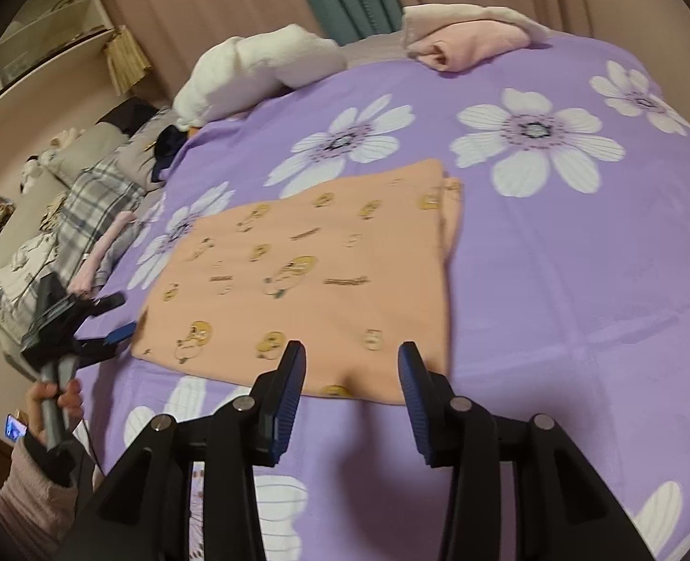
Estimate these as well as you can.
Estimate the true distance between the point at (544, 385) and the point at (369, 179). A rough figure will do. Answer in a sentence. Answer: They're about 26 centimetres apart.
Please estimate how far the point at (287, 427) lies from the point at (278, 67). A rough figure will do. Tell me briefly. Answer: Roughly 63 centimetres in a straight line.
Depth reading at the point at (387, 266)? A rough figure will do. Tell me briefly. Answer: 21 centimetres or so.
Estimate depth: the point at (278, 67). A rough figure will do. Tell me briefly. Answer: Depth: 46 centimetres.
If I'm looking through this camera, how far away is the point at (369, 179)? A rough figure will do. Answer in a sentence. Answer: It's about 30 centimetres away.
